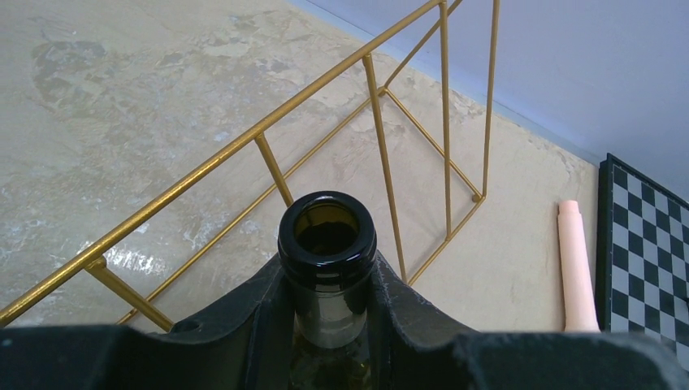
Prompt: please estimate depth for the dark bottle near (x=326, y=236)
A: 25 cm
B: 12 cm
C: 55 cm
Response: B

